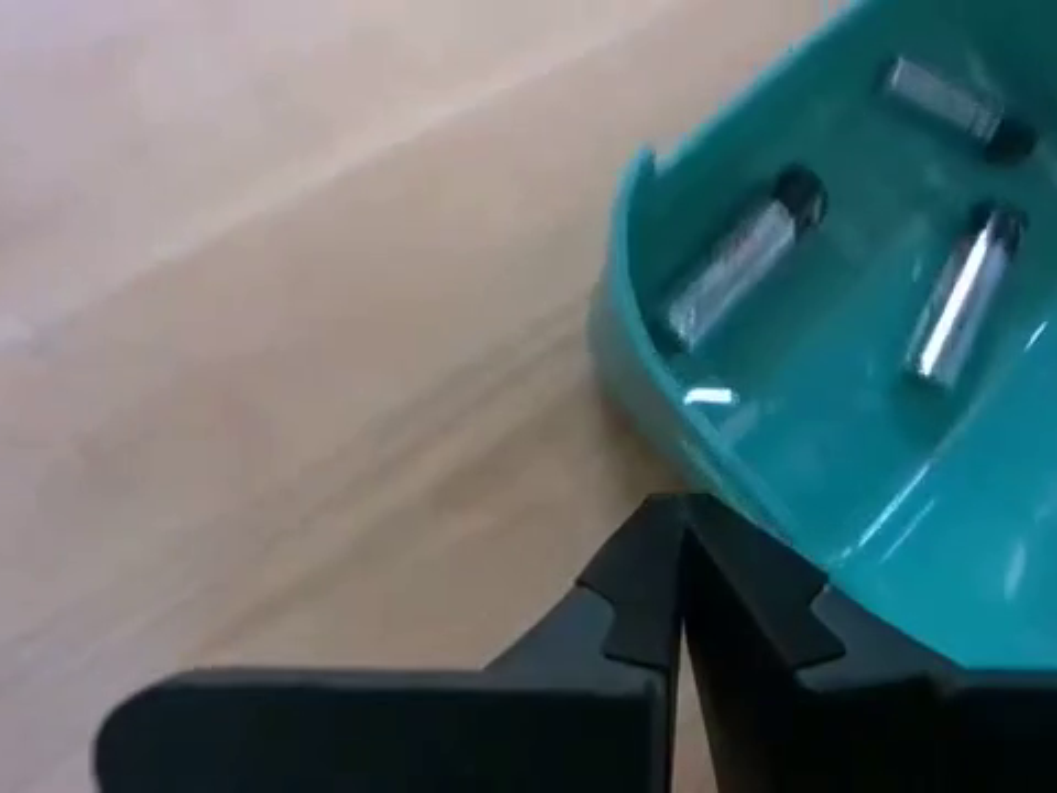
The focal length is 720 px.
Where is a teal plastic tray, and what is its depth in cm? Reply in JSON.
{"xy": [996, 505], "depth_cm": 16.1}
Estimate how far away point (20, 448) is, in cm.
12.9
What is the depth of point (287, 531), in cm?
13.9
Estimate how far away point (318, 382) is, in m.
0.144
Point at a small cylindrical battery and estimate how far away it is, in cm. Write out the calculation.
Pixel: (972, 276)
Opposite edges: (936, 280), (990, 304)
Apparent size = sqrt((990 - 936)^2 + (304 - 280)^2) = 59 px
Real size ≈ 1.5 cm
Distance = focal length * real size / apparent size = 720 * 1.5 / 59 = 18.3 cm
